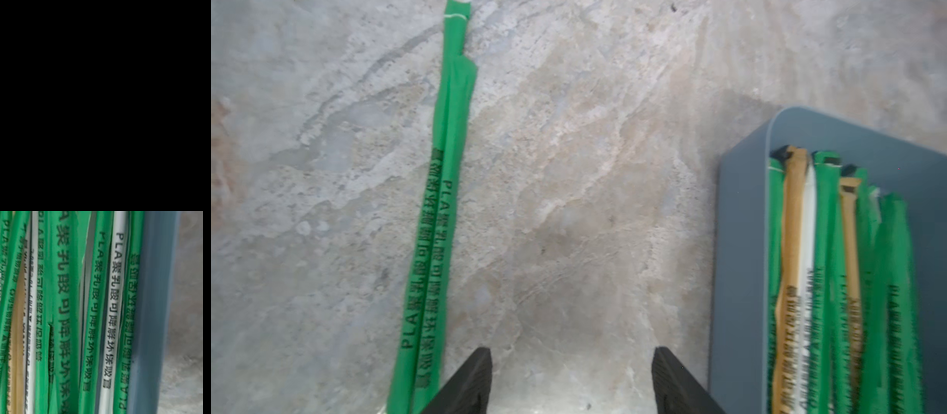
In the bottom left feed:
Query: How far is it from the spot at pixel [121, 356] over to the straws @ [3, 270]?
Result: approximately 93 millimeters
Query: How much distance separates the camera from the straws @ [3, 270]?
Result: approximately 145 millimeters
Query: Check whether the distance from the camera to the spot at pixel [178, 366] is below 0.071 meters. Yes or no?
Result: no
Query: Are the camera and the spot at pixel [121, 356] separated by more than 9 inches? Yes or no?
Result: no
